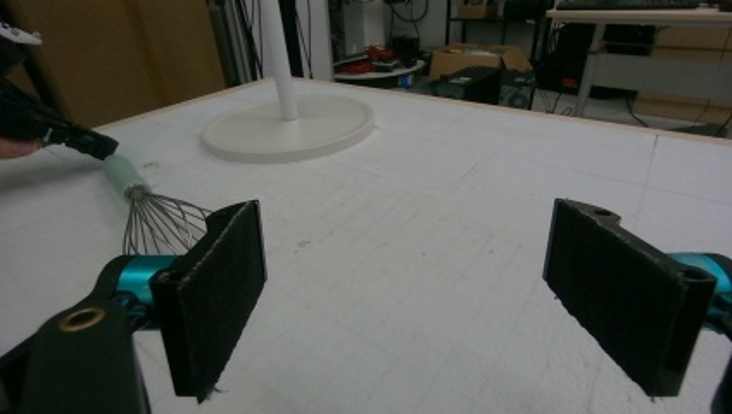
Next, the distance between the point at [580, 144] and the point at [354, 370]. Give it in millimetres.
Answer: 335 millimetres
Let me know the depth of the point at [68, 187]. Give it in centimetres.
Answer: 36.4 centimetres
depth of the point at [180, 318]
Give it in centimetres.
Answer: 6.3 centimetres
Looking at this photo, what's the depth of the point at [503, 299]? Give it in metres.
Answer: 0.213 metres
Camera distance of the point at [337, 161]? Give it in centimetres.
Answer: 38.2 centimetres
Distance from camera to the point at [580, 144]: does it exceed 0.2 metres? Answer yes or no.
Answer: Yes
